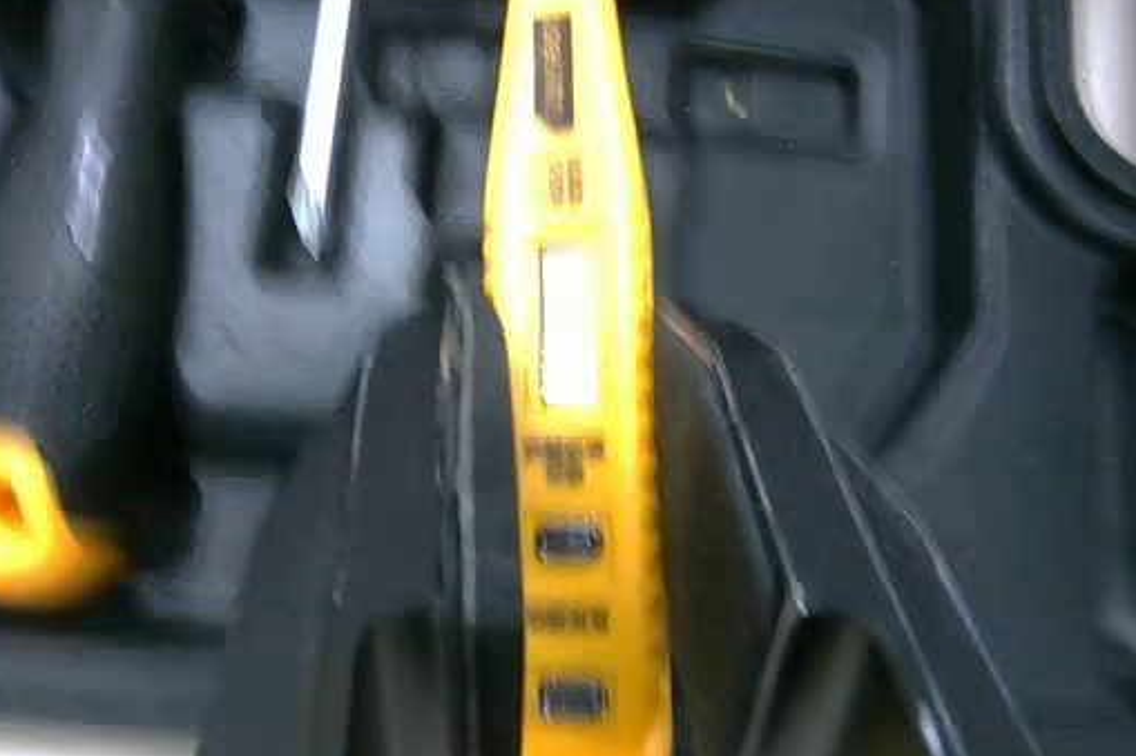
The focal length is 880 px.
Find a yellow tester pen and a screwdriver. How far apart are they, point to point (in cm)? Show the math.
Yellow tester pen: at (568, 210), depth ≈ 9.0 cm
Screwdriver: at (52, 375), depth ≈ 8.6 cm
Offset in the image plane ≈ 5.4 cm
Depth offset = 9.0 - 8.6 = 0.4 cm
Distance = sqrt(offset in the image plane^2 + depth offset^2) = sqrt(5.4^2 + 0.4^2) = 5.4 cm
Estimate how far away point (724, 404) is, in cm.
6.9
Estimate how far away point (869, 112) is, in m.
0.121
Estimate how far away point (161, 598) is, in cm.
9.7
